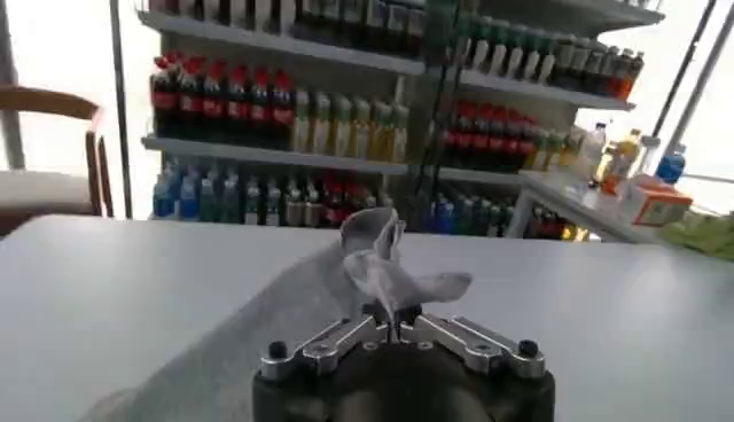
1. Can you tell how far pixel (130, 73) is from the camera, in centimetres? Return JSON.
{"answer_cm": 151.2}
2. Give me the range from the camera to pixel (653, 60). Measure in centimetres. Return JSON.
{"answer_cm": 215.8}
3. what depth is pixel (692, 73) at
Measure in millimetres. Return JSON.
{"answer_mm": 2606}
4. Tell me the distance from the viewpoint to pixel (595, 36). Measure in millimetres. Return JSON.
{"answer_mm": 1793}
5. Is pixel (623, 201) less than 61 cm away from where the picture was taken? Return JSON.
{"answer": false}
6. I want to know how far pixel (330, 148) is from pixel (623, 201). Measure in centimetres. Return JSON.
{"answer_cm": 90.9}
